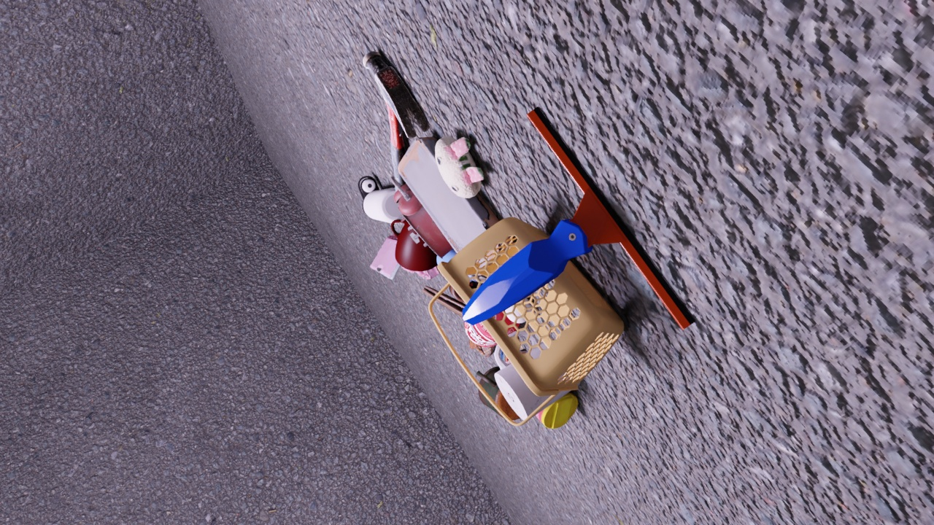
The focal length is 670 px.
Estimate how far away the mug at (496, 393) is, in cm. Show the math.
Edges: (491, 368), (512, 421)
Physical span parallel to the image plane ~ 10.8 cm
Span in the image = sqrt((512 - 491)**2 + (421 - 368)**2) = 57 px
Distance = focal length * physical span / span in the image = 670 * 10.8 / 57 = 126.9 cm
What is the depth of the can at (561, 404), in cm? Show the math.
Edges: (499, 359), (579, 404)
Physical span parallel to the image plane ~ 14.8 cm
Span in the image = sqrt((579 - 499)**2 + (404 - 359)**2) = 92 px
Distance = focal length * physical span / span in the image = 670 * 14.8 / 92 = 107.8 cm
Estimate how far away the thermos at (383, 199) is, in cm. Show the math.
Edges: (373, 176), (385, 222)
Physical span parallel to the image plane ~ 9.9 cm
Span in the image = sqrt((385 - 373)**2 + (222 - 176)**2) = 48 px
Distance = focal length * physical span / span in the image = 670 * 9.9 / 48 = 138.2 cm
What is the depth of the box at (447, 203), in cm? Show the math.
Edges: (411, 144), (478, 234)
Physical span parallel to the image plane ~ 16.5 cm
Span in the image = sqrt((478 - 411)**2 + (234 - 144)**2) = 112 px
Distance = focal length * physical span / span in the image = 670 * 16.5 / 112 = 98.7 cm
